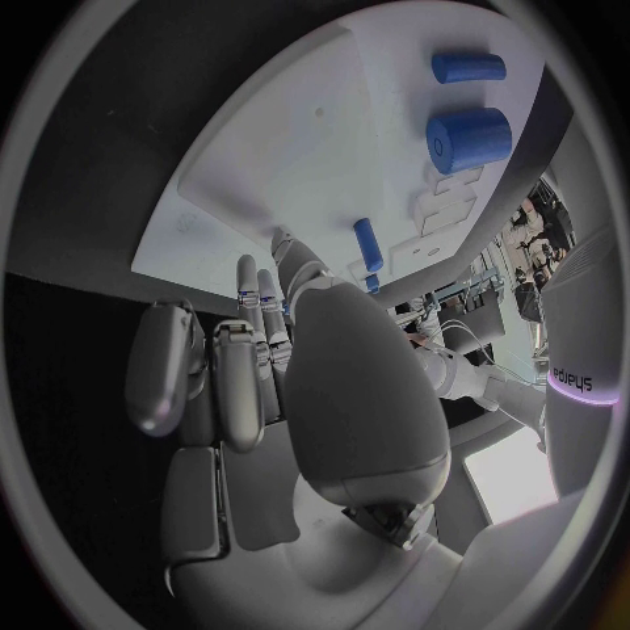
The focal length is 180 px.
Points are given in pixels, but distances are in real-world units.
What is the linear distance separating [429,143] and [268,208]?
12.2 cm

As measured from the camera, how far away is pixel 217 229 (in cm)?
13.0

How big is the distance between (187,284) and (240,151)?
15.0cm

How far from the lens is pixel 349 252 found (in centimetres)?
21.5

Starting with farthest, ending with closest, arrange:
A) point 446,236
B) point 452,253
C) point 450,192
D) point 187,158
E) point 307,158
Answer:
point 452,253
point 446,236
point 450,192
point 307,158
point 187,158

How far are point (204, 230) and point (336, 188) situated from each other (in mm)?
112

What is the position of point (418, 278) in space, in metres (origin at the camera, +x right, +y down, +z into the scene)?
(0.298, -0.077, 0.426)

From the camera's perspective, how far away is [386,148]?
98 mm

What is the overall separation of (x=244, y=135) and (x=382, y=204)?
130 mm

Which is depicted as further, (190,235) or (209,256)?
(209,256)

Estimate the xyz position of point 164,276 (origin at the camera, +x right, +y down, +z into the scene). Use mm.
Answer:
(-158, -33, 152)

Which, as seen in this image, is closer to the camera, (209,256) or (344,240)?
(209,256)

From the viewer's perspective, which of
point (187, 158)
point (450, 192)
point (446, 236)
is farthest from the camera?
point (446, 236)

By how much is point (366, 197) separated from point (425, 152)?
61 mm

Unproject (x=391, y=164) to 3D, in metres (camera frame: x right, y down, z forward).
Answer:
(0.064, -0.094, 0.110)

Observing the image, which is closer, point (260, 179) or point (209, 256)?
point (260, 179)

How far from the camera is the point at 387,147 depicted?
97mm

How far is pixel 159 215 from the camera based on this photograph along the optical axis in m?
0.095

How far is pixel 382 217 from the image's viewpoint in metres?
0.166

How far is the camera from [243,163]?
0.087 meters

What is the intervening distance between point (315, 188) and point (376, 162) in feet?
0.162

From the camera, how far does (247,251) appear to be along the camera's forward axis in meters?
0.165

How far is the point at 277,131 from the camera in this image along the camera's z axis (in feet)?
0.259
